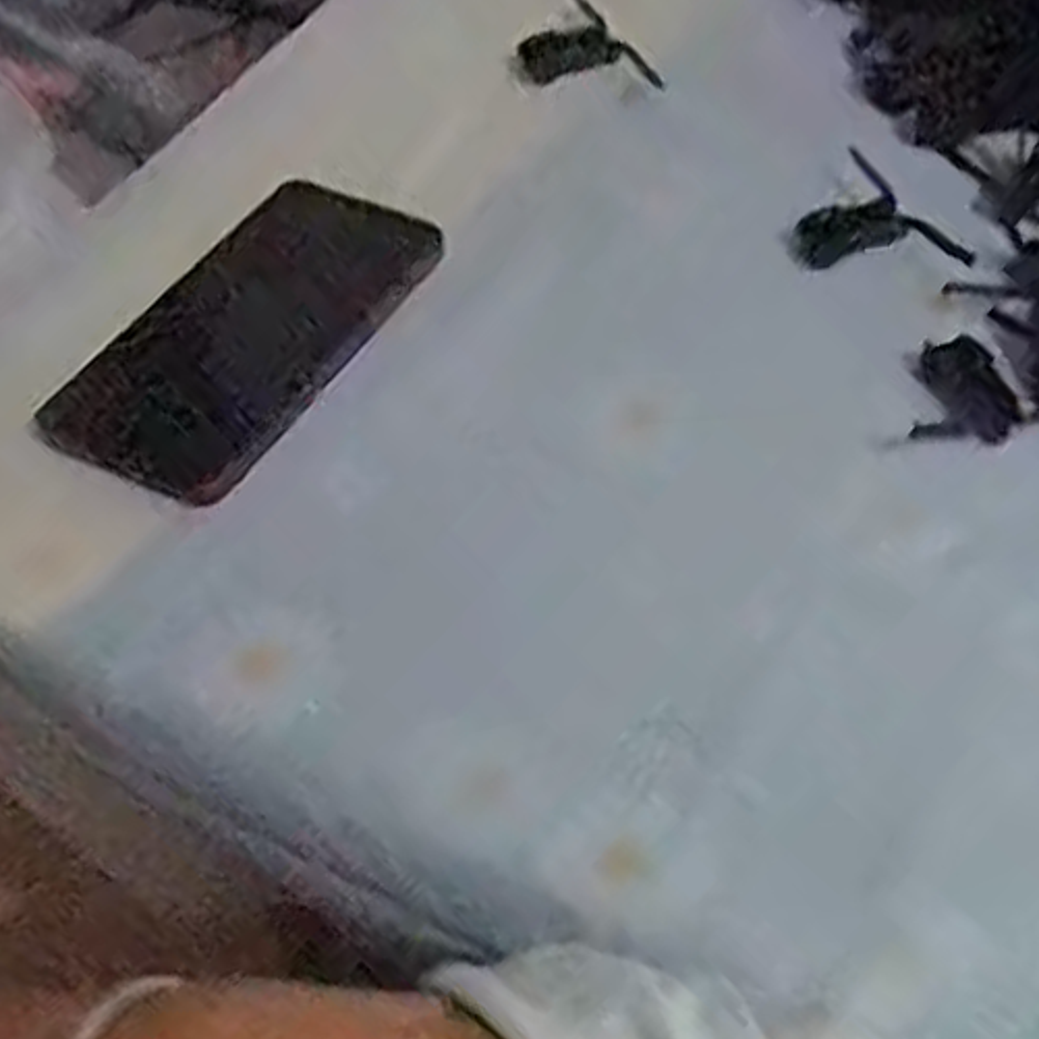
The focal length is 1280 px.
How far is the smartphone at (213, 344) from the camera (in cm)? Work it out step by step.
Edges: (110, 473), (381, 205)
Real size parallel to the image plane ~ 14.7 cm
Size in pixels = sqrt((381 - 110)**2 + (473 - 205)**2) = 381 px
Distance from the camera = focal length * real size / size in pixels = 1280 * 14.7 / 381 = 49.4 cm
